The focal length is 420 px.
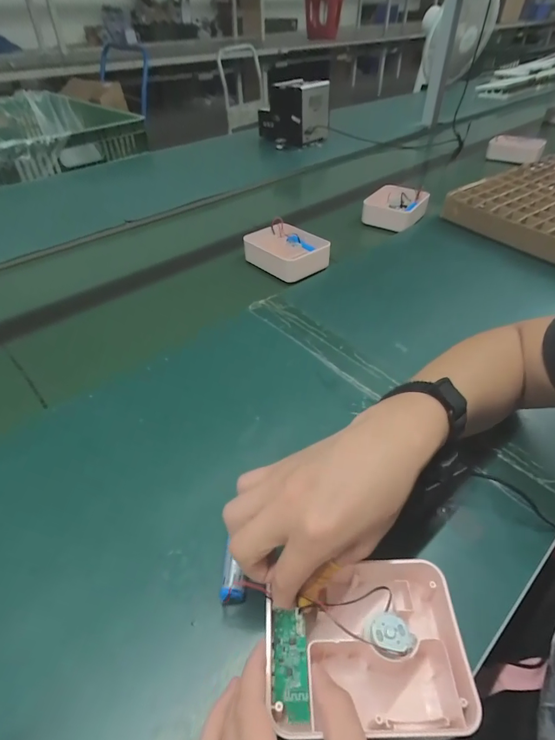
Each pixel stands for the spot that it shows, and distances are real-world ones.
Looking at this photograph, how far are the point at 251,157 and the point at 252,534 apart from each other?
1.207m

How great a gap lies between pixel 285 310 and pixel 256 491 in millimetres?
357

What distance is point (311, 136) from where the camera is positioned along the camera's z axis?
120.0cm

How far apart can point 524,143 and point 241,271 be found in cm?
94.9

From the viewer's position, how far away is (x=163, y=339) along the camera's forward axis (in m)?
0.550

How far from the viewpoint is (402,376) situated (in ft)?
1.655

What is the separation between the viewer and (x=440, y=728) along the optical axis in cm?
25.1

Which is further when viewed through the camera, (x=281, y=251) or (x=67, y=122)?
(x=67, y=122)

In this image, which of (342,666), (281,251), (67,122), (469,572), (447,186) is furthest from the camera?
(67,122)

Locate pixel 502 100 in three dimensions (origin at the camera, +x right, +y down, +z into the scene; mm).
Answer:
(891, -1064, 1667)

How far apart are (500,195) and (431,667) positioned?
0.804 metres

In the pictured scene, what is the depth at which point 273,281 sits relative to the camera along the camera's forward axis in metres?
0.688

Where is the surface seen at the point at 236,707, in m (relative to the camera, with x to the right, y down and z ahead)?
(-0.023, 0.192, 0.240)

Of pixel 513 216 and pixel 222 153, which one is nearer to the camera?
pixel 513 216

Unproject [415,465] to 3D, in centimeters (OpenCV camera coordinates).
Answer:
(9.2, 6.4, 28.1)

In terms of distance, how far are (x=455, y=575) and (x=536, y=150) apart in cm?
119.8

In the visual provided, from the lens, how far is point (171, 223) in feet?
2.941

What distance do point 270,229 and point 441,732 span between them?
26.77 inches

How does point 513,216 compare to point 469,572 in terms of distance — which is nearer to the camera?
point 469,572

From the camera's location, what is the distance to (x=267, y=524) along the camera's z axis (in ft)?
0.874

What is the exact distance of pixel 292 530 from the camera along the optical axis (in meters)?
0.254

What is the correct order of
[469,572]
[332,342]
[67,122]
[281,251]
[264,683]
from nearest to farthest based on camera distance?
[264,683] → [469,572] → [332,342] → [281,251] → [67,122]

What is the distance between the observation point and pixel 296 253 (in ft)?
2.165
